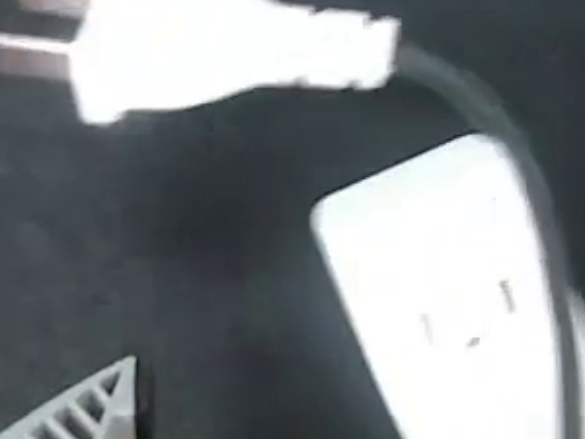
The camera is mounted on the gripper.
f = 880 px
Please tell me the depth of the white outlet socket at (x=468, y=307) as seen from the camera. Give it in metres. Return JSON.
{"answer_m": 0.134}
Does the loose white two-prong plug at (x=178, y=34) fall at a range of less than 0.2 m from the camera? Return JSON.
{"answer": true}
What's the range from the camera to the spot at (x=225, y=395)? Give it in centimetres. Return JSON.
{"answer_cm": 15.0}
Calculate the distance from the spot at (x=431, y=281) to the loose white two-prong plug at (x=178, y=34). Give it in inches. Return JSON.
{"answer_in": 2.0}
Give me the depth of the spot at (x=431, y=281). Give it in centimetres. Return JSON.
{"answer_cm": 13.2}
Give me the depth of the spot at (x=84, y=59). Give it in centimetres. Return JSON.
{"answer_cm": 11.7}
